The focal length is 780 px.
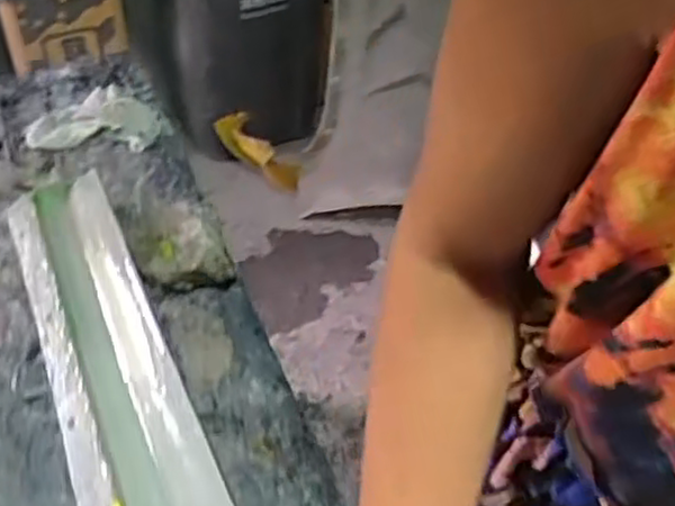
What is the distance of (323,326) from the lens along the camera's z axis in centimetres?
180.8

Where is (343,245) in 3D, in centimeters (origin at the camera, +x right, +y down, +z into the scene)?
(1.2, -2.0, 204.7)

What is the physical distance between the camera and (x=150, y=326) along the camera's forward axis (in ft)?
2.146

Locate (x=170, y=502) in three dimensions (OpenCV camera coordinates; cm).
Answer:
(-12.0, 17.7, 55.5)

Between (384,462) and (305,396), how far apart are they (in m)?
1.289

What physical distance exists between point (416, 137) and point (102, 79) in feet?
3.439

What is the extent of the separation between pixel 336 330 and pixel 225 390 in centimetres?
112.5

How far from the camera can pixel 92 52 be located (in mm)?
1979

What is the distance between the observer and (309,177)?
2052 mm

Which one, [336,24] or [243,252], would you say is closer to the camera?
[336,24]

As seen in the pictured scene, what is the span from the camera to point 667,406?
1.059ft

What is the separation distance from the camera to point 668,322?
28.0cm

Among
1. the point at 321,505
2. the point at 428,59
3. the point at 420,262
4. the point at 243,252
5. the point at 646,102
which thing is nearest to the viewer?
the point at 646,102

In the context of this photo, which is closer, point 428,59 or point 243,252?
point 428,59

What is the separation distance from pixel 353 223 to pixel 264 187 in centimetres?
26.5

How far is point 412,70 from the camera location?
179.8cm

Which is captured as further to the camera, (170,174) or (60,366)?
(170,174)

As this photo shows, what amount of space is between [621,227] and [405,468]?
0.179 m

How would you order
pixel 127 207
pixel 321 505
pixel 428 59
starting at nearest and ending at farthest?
pixel 321 505
pixel 127 207
pixel 428 59

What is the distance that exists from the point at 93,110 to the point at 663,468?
73.5 cm

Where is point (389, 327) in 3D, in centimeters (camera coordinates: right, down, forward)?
(2.4, 3.6, 39.0)

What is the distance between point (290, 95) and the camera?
2.283 m

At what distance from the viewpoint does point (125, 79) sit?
97.0 centimetres
